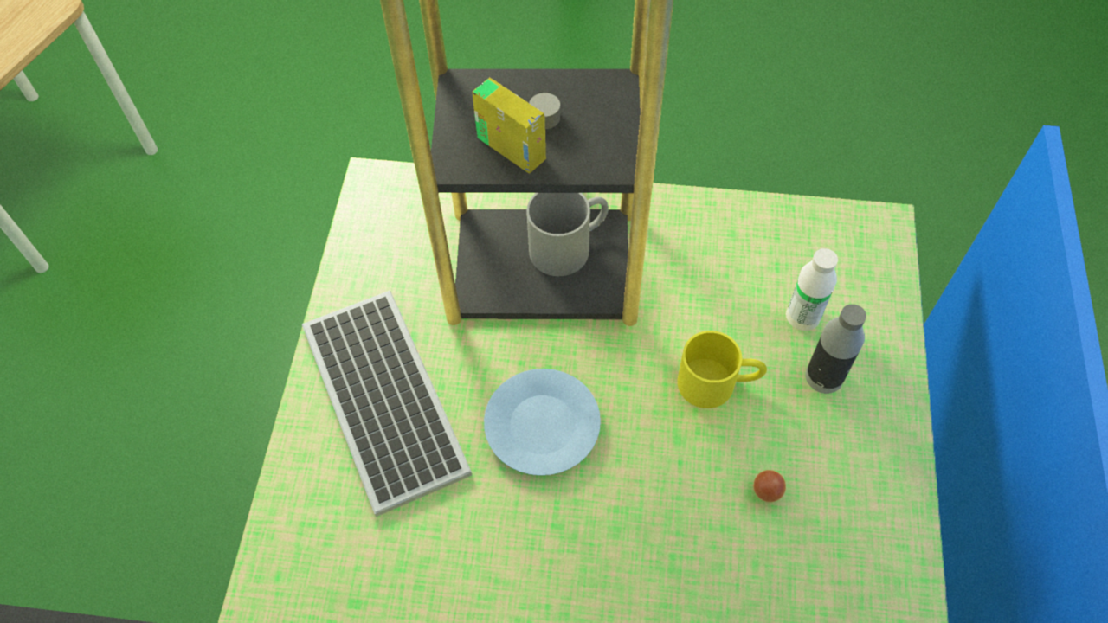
the ball @ (769, 485) distance from lens	122 centimeters
depth at the cap @ (548, 107)	117 centimeters
distance from camera to the surface at (384, 262)	145 centimeters
